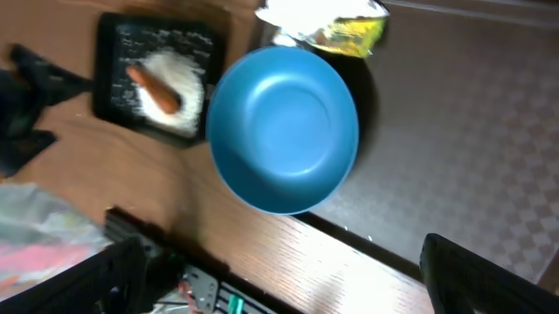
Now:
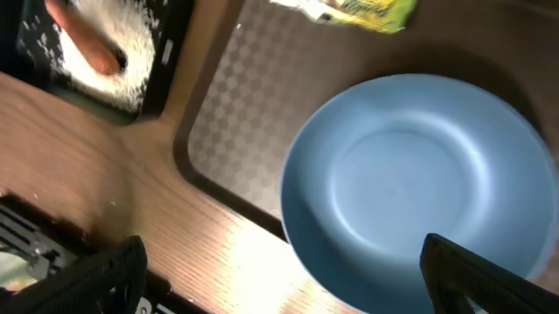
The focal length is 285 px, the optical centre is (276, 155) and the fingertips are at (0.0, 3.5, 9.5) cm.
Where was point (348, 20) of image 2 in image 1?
[333, 52]
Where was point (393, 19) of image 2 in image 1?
[366, 46]
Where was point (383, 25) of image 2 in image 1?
[360, 52]
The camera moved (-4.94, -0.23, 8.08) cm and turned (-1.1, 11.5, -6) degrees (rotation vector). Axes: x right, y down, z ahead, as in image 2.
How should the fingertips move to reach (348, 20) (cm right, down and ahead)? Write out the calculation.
Same point in image 1: (333, 52)
Lens distortion: small
Corrected for the turn = (333, 52) rotated by (1.1, -11.5, 6) degrees = (286, 52)
Shift in x = 286 - 348 = -62 px
Pixels from centre = 286 - 276 = 10 px
Depth = (focal length * move right - pixels from centre * move ahead) / shift = (285 * (-4.94) - 10 * 8.08) / (-62) = (-1407.9 - 80.8) / (-62) = -1488.7 / (-62) = 24.0 cm
Right of the camera = (x - centre x) * depth / focal length = (348 - 276) * 24.0 / 285 = 6.1 cm
Down from the camera = (y - centre y) * depth / focal length = (20 - 155) * 24.0 / 285 = -11.4 cm
From the fingertips = (right, down, depth) - fingertips = (6.1, -11.4, 24.0) - (0.0, 3.5, 9.5) = (6.1, -14.9, 14.5) cm
Between the fingers? no
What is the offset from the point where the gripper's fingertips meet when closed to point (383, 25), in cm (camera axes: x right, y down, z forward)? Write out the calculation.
Same point in image 1: (360, 52)
Lens distortion: small
Corrected for the turn = (360, 52) rotated by (1.1, -11.5, 6) degrees = (311, 56)
Shift in x = 311 - 383 = -72 px
Pixels from centre = 311 - 276 = 35 px
Depth = (focal length * move right - pixels from centre * move ahead) / shift = (285 * (-4.94) - 35 * 8.08) / (-72) = (-1407.9 - 282.8) / (-72) = -1690.7 / (-72) = 23.5 cm
Right of the camera ~ 8.8 cm
Down from the camera ~ -10.9 cm
From the fingertips = (right, down, depth) - fingertips = (8.8, -10.9, 23.5) - (0.0, 3.5, 9.5) = (8.8, -14.4, 14.0) cm
Between the fingers? no
